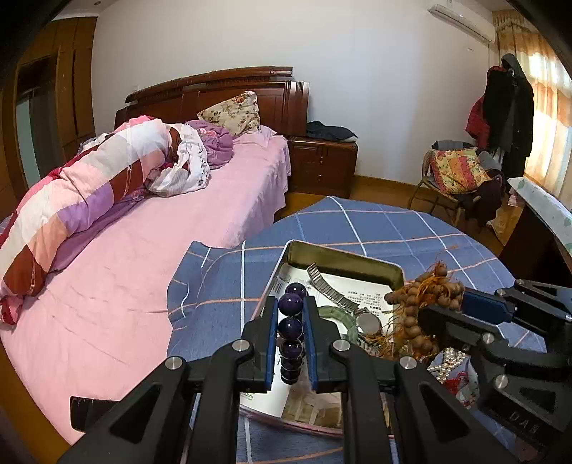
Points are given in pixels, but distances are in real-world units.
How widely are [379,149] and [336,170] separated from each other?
619mm

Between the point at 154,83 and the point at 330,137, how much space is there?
1.870 m

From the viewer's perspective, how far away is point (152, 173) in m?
0.733

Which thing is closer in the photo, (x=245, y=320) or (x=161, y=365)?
(x=161, y=365)

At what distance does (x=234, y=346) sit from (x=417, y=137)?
2.295 m

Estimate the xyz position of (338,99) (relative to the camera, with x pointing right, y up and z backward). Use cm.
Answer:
(43.1, 127.8, -156.7)

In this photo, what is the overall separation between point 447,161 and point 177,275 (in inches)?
63.87

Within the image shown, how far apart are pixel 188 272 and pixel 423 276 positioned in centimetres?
44.0

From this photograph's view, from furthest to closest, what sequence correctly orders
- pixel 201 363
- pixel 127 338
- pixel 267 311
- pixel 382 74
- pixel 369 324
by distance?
1. pixel 382 74
2. pixel 127 338
3. pixel 369 324
4. pixel 267 311
5. pixel 201 363

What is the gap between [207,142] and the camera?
954 millimetres

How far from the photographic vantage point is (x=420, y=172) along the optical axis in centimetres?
187.1

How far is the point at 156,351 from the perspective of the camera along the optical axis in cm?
31.1

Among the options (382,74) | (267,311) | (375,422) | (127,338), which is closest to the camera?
(375,422)

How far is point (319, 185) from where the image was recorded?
5.560 ft

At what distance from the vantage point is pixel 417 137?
5.449 ft

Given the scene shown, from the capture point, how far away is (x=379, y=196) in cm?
183.0

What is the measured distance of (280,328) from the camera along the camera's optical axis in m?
0.111

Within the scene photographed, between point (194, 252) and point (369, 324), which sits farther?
point (194, 252)

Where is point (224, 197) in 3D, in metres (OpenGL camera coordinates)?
(-0.233, 0.180, -0.767)

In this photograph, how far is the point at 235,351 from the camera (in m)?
0.073

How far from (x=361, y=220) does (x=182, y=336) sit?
0.338 metres

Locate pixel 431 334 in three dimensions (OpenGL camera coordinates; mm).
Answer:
(82, -51, -99)

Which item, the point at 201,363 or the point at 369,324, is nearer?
the point at 201,363
